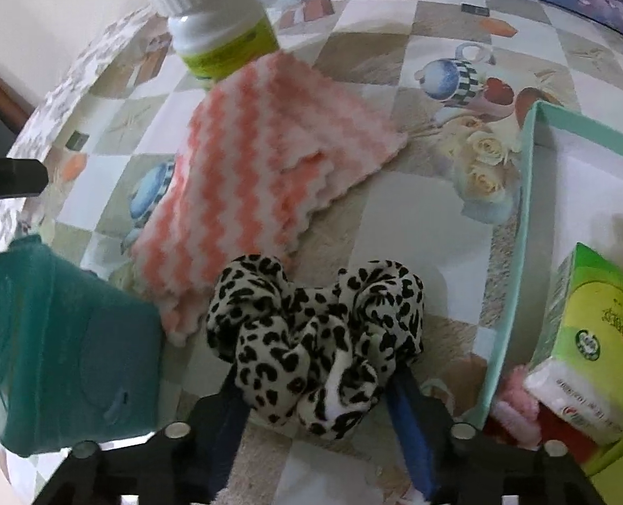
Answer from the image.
How far is the pink-and-white zigzag cloth near <268, 162> away from the mint tray near <522, 238>? (Unit: cm) Just the number.
12
How far into the scene is the tissue pack near <587, 348>, counting from the camera? (Unit: cm) Just the number.
7
How far does the camera sit from the pink-and-white zigzag cloth near <268, 162>? (Unit: cm) Just the number.
15
Which object has the greater depth, the teal soft pack near <60, 348> or the green label near <233, 54>?
green label
For this image, is the leopard-print scrunchie near <315, 326> less than 15 centimetres away from the camera?
yes
Farther one, the point at <452, 253> or the mint tray near <522, 238>?
point at <452, 253>
nearer the camera? the point at <284, 61> or the point at <561, 430>
point at <561, 430>
Estimate depth: the point at <224, 368>. (Unit: cm) Just the number.
14
